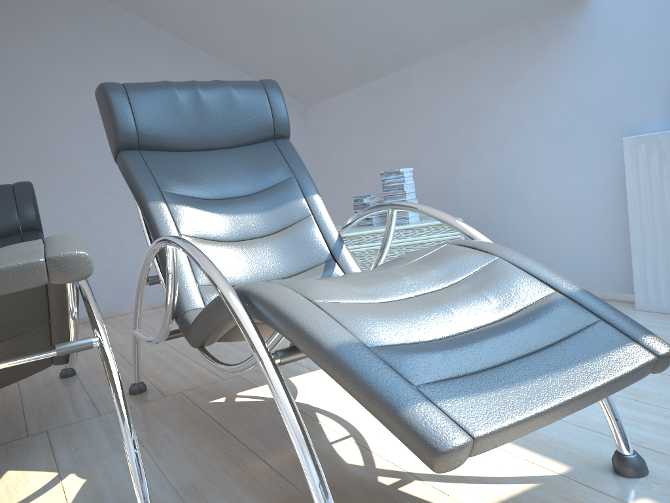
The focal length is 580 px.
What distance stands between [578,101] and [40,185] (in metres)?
3.57

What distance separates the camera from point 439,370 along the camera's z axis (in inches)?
39.8

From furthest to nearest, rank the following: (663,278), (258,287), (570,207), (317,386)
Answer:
(570,207)
(663,278)
(317,386)
(258,287)

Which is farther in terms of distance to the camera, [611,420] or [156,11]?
[156,11]

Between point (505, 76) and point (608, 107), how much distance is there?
26.8 inches

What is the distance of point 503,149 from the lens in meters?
3.39

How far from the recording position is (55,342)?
1776mm

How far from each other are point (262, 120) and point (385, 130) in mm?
2063

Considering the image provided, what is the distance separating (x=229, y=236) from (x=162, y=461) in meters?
0.78

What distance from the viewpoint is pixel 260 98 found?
95.6 inches

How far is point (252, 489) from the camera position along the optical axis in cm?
150

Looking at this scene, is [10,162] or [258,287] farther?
[10,162]

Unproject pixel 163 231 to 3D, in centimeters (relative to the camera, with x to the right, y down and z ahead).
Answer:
(-58, -7, 194)

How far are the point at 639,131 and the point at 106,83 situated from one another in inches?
91.3

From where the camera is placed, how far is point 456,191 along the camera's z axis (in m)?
3.79

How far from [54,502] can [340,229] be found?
1297 millimetres

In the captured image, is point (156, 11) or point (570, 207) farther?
point (156, 11)

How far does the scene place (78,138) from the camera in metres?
4.27

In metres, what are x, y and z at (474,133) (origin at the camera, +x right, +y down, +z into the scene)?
(0.86, -0.72, 3.56)

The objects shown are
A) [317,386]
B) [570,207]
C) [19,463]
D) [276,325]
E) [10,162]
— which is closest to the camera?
[276,325]

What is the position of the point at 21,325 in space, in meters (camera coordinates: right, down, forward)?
(-0.88, 0.21, 1.62)

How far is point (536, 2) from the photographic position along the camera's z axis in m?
2.95

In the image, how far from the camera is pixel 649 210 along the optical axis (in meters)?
2.58
